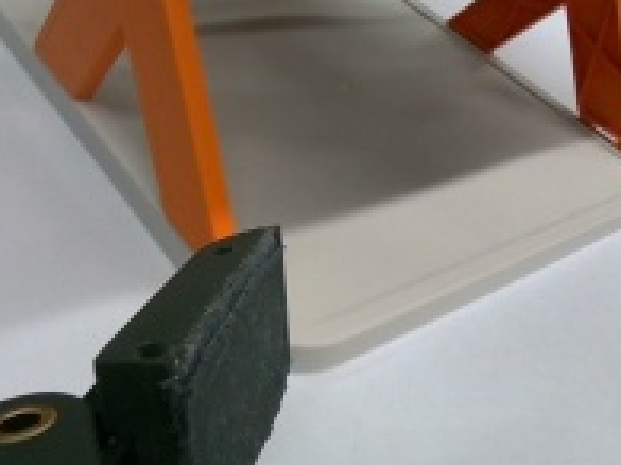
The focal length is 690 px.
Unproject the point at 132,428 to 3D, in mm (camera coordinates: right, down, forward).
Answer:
(-16, 18, 68)

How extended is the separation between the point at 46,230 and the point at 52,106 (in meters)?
0.072

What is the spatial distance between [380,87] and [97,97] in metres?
0.132

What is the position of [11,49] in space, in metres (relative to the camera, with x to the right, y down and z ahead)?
(-0.119, -0.075, 0.313)

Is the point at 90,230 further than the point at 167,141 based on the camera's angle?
Yes

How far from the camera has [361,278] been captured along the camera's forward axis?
234 millimetres

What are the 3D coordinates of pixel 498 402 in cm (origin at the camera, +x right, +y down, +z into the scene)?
(6.0, 5.5, 21.5)

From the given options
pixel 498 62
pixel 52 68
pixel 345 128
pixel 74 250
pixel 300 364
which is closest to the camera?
pixel 300 364

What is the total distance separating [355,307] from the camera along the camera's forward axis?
0.729ft

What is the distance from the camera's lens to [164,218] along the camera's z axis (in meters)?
0.234

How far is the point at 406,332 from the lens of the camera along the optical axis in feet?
0.756

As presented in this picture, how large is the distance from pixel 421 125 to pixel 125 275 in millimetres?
157

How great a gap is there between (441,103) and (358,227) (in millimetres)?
119

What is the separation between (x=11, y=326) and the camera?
0.207m

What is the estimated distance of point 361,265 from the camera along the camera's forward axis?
23.9cm

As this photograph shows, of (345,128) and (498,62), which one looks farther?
(498,62)

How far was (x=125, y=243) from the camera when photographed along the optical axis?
0.240m

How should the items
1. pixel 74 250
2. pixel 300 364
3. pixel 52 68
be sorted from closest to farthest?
pixel 300 364 < pixel 74 250 < pixel 52 68

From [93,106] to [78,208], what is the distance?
0.151 feet

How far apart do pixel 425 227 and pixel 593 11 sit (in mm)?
169

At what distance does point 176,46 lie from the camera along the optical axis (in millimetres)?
200

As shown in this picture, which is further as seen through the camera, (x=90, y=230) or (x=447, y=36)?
(x=447, y=36)

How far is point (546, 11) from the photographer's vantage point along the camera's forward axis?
0.360 m
